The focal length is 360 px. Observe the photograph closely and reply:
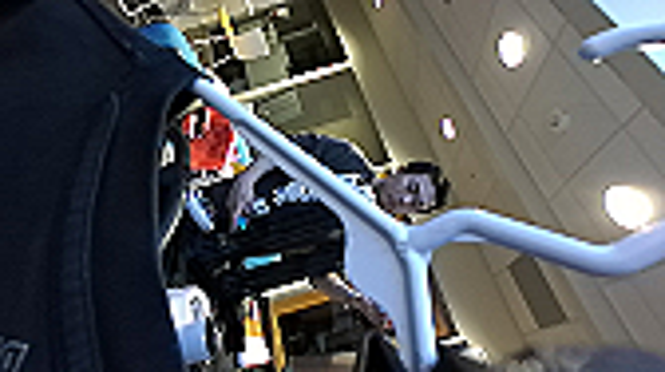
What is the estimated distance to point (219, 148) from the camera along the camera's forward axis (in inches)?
75.07
